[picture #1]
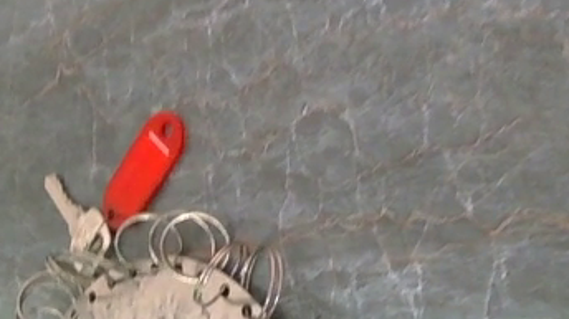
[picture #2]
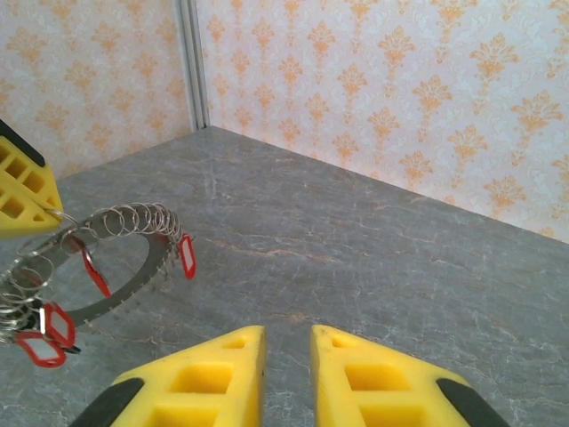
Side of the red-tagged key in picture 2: left.
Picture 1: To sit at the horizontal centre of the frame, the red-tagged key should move right.
